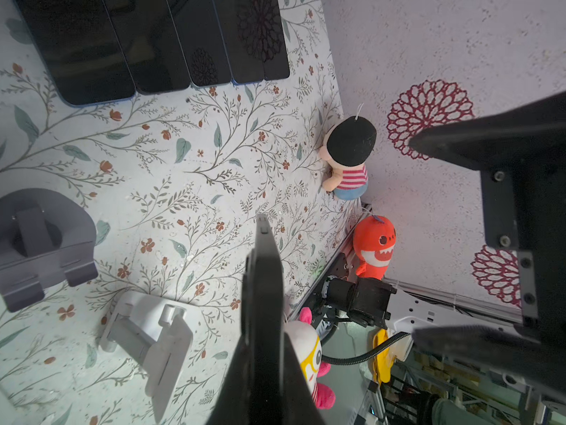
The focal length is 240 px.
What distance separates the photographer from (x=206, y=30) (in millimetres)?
315

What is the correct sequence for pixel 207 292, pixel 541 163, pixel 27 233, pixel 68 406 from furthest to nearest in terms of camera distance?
pixel 207 292
pixel 68 406
pixel 27 233
pixel 541 163

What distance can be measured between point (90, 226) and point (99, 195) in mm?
32

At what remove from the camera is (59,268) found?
0.586 ft

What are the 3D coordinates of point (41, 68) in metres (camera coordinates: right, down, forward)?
(-0.222, -0.125, 0.201)

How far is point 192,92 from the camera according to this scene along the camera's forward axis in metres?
0.313

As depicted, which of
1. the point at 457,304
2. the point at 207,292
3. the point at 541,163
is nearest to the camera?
the point at 541,163

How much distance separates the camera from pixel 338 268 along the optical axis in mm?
609

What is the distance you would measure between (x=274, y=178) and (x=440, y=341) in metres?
0.355

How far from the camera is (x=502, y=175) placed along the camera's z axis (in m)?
0.164

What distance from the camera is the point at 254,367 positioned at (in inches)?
2.41

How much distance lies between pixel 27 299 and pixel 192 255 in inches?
6.65

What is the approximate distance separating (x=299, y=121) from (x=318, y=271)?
314mm

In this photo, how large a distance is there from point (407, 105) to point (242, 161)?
45.0 centimetres

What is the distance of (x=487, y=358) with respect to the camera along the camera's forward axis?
0.109m

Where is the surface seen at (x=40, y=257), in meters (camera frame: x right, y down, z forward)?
(-0.146, 0.025, 0.133)

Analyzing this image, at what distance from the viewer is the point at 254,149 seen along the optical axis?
0.398 meters

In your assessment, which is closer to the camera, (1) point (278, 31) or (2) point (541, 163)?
(2) point (541, 163)

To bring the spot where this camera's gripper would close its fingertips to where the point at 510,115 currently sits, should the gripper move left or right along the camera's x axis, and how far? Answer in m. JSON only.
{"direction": "right", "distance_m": 0.118}

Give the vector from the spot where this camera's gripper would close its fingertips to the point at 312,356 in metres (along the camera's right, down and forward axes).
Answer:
(0.056, 0.176, 0.312)

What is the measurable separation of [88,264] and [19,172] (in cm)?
9.8

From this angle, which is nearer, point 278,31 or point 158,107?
point 158,107

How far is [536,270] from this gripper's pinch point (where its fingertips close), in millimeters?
167

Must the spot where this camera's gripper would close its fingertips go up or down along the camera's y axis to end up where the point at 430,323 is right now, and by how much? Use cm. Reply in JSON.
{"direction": "down", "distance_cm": 12.3}

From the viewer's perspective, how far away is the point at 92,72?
0.734ft

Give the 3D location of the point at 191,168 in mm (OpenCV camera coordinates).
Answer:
(-126, -56, 316)
